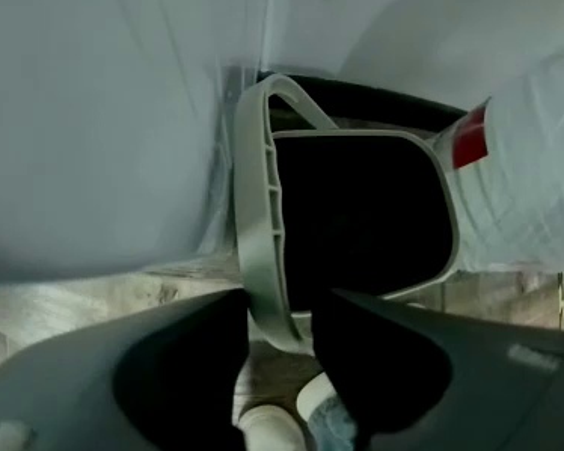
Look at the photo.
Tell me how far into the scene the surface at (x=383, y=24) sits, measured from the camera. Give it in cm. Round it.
21 cm

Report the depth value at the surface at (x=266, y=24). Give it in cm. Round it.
22 cm

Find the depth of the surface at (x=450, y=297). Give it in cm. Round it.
44 cm

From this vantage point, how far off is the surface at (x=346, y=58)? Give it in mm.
280 mm

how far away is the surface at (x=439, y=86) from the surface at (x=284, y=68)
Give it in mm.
295 mm

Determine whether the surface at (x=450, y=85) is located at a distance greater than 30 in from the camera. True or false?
false

